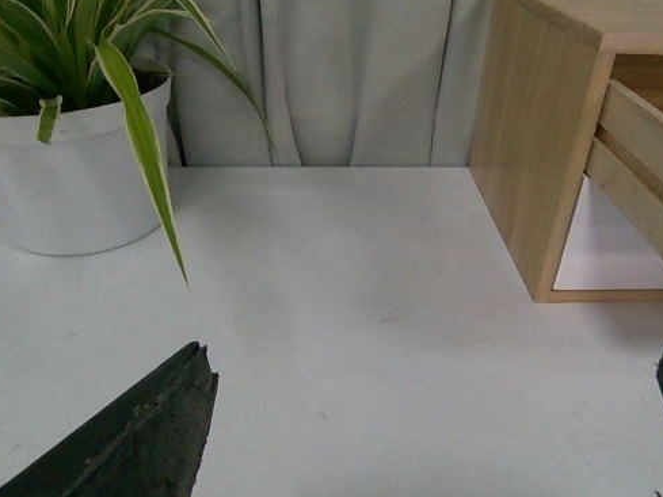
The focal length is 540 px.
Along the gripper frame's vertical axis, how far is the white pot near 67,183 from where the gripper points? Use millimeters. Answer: 93 millimeters down
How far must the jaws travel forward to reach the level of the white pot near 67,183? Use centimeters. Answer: 31.4 centimeters
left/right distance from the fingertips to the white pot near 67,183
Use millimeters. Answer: 251 millimeters to the left
